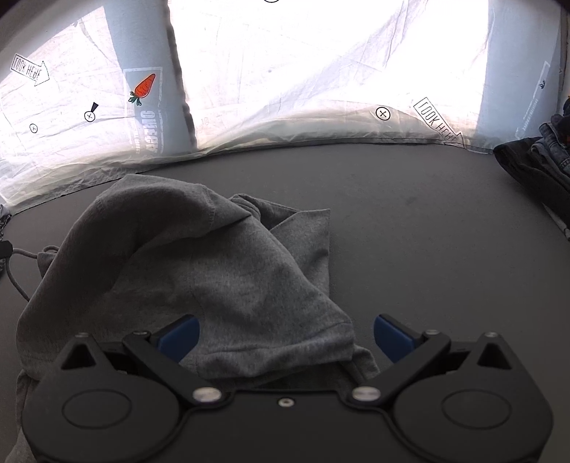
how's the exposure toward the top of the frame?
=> very bright, partly washed out
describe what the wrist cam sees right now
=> A rumpled grey garment lies on a dark surface in front of two dark gripper fingers with blue pads, with a pale sheet carrying small printed pictures behind it.
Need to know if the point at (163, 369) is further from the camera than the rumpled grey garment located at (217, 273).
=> No.
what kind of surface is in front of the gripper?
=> A plain dark grey surface with a pale, translucent sheet along its far side.
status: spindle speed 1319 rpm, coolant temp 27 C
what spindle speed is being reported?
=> 1319 rpm
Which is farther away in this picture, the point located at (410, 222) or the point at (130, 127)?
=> The point at (130, 127).
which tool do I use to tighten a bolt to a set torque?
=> a torque wrench
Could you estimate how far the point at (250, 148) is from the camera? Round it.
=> ~48 centimetres.
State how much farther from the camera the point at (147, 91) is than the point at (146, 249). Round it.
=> ~20 centimetres.
